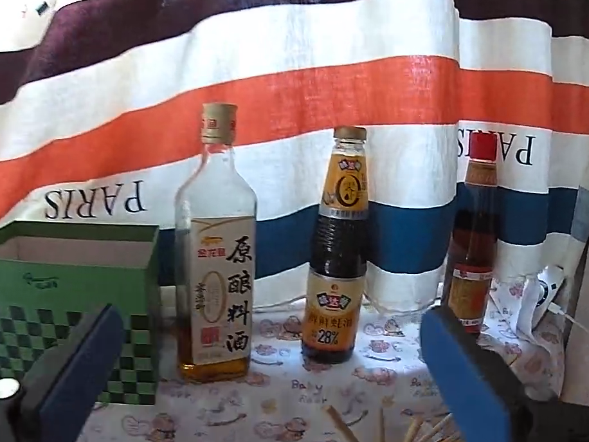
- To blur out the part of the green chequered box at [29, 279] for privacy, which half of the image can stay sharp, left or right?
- Right
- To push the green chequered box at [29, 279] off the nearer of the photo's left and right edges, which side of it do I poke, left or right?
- Right
